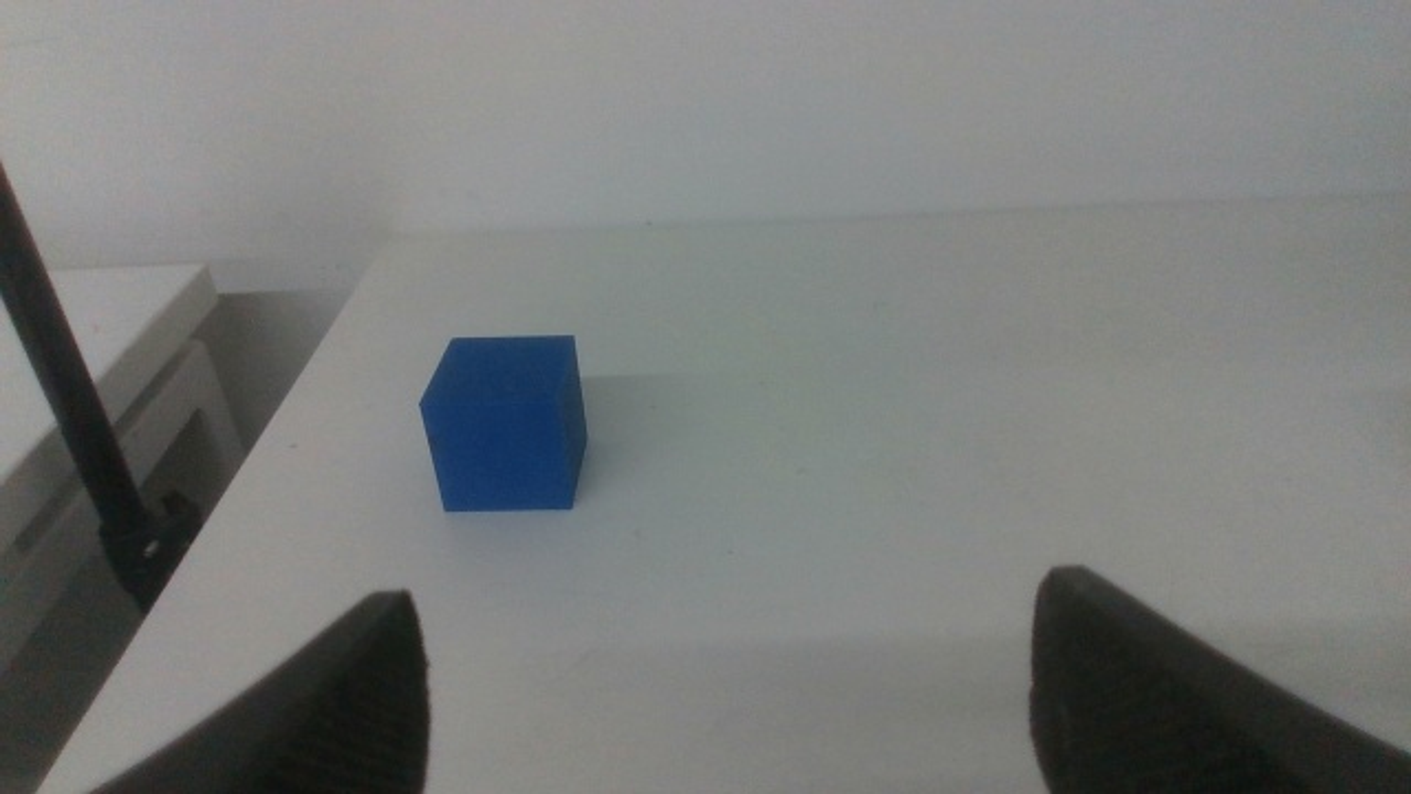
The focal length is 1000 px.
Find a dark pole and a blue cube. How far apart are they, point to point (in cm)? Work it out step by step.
Dark pole: pixel (78, 420), depth ≈ 40.6 cm
Blue cube: pixel (505, 424), depth ≈ 36.8 cm
Gap in the image plane ≈ 18.0 cm
Depth gap = 40.6 − 36.8 = 3.8 cm
Total distance = √(gap in the image plane² + depth gap²) = √(18.0² + 3.8²) = 18.4 cm
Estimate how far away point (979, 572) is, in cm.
35.1
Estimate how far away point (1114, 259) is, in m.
0.568
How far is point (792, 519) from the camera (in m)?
0.382
